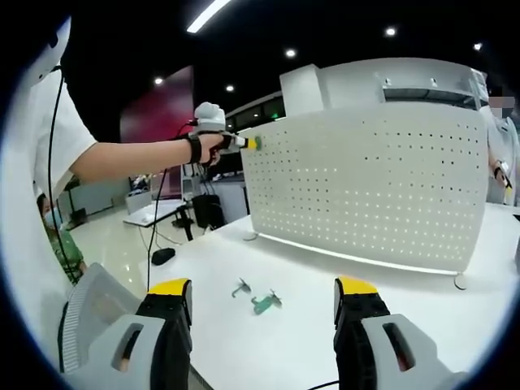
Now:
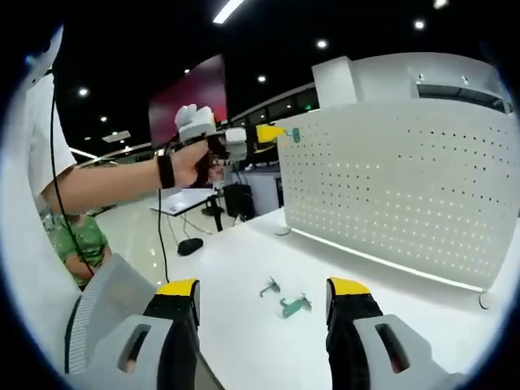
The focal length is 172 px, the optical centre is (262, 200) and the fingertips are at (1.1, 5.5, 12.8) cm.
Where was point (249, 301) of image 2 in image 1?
[223, 302]
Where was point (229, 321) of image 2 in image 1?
[206, 321]
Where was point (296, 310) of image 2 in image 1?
[267, 307]
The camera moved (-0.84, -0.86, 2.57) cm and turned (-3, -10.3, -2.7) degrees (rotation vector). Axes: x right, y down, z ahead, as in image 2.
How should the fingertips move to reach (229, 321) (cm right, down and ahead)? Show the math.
In image 1: (206, 321)
Lens distortion: too large to triangulate
Depth by eye ~ 25.8 cm
Right of the camera ~ -6.2 cm
Down from the camera ~ 22.6 cm
From the fingertips = (right, down, depth) - fingertips = (-6.2, 22.6, 25.8) - (1.1, 5.5, 12.8) = (-7.3, 17.1, 13.0) cm
Between the fingers? no
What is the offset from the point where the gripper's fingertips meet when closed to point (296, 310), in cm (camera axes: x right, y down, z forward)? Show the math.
In image 1: (267, 307)
Lens distortion: too large to triangulate
Depth by eye ~ 26.5 cm
Right of the camera ~ 6.1 cm
Down from the camera ~ 20.4 cm
From the fingertips = (right, down, depth) - fingertips = (6.1, 20.4, 26.5) - (1.1, 5.5, 12.8) = (5.0, 14.9, 13.7) cm
Between the fingers? no
